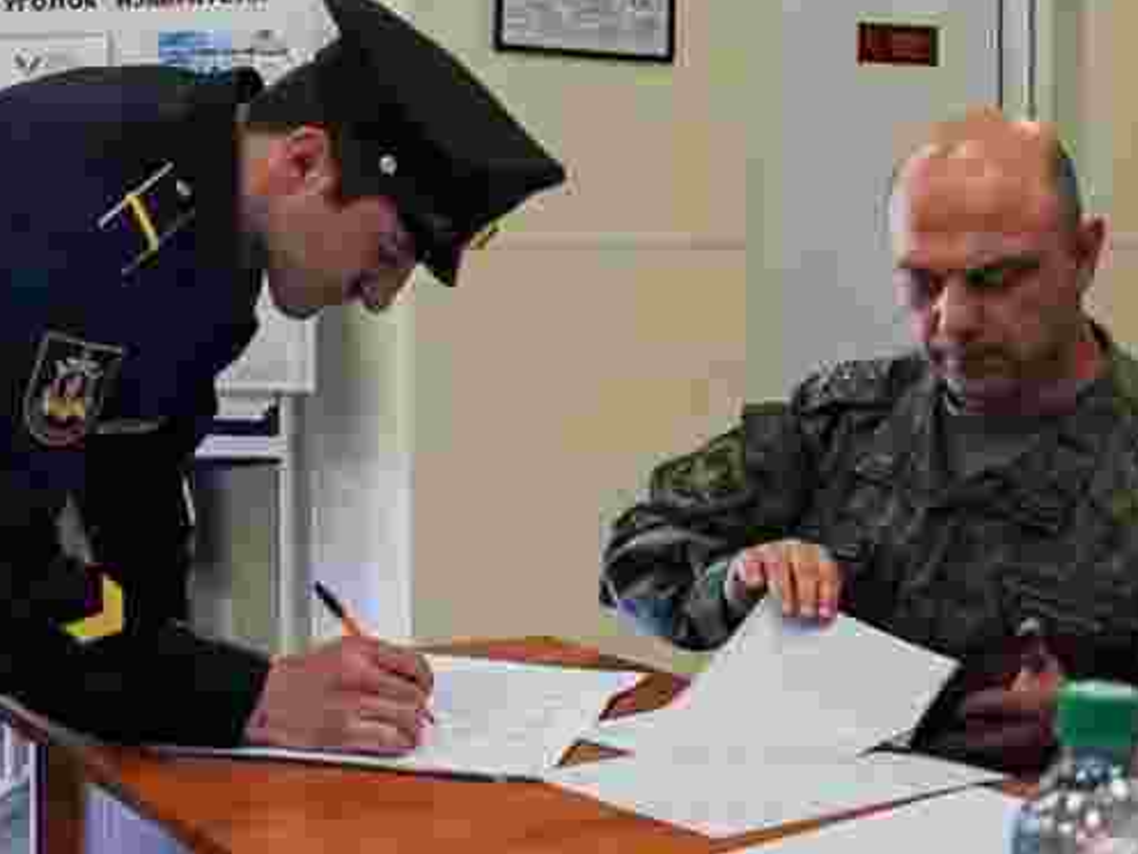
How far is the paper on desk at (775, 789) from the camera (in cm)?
161.2
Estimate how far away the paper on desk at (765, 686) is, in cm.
178.3
